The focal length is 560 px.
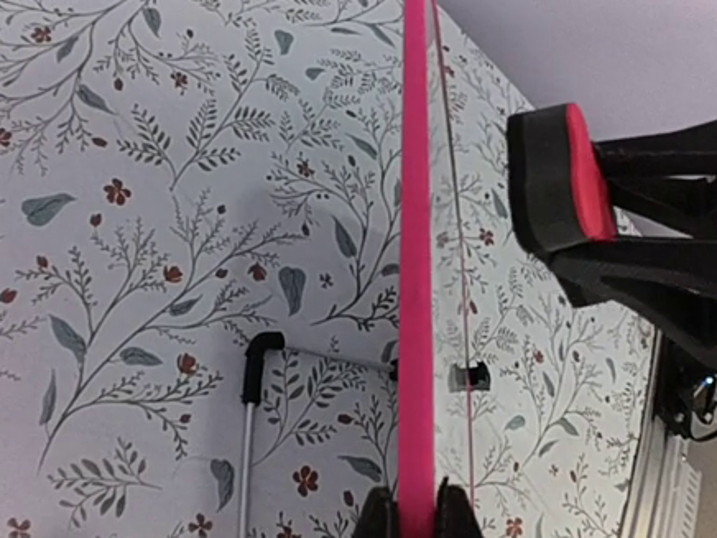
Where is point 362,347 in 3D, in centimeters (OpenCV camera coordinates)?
(0.2, 5.2, 36.8)

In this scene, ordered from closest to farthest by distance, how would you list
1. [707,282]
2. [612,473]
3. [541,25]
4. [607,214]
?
[707,282] < [607,214] < [612,473] < [541,25]

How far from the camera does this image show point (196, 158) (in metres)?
0.357

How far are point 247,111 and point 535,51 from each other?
445 mm

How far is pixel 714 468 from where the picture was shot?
0.556 m

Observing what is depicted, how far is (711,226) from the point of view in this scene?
0.161m

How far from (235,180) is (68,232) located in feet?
0.397

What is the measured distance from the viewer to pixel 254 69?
419 mm

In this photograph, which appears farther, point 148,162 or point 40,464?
point 148,162

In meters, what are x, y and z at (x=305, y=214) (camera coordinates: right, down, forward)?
(-0.037, -0.038, 0.389)

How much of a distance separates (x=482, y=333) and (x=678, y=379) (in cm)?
30.9

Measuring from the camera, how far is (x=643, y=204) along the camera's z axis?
164 millimetres

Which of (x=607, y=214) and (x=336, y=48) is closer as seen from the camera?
(x=607, y=214)

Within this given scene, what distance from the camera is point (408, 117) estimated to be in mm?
127

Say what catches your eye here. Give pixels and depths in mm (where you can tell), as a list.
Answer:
- eraser (578, 175): 124 mm
- thin wire stand (247, 456)

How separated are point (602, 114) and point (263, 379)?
22.91 inches

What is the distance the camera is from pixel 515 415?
0.417 metres

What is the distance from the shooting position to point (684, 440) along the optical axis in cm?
54.0
